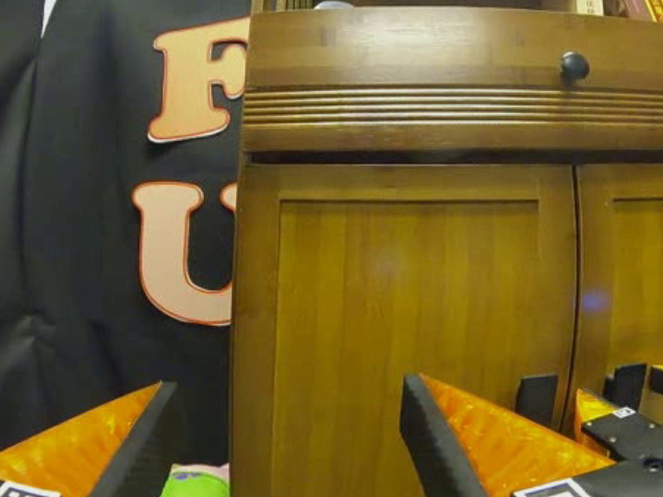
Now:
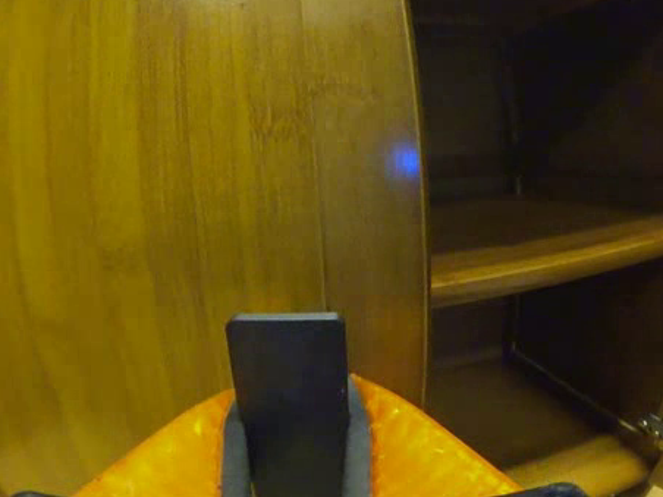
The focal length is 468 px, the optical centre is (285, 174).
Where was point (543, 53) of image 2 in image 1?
out of view
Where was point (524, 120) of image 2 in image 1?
hidden
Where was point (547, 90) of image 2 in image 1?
out of view
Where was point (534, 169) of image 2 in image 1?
hidden
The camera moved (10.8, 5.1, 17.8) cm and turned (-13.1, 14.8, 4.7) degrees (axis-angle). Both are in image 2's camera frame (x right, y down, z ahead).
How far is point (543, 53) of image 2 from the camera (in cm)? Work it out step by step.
Match in image 1: out of view, so can't triangulate
Depth ≈ 45.1 cm
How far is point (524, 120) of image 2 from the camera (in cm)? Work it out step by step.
Match in image 1: hidden, so can't triangulate
Depth ≈ 51.2 cm
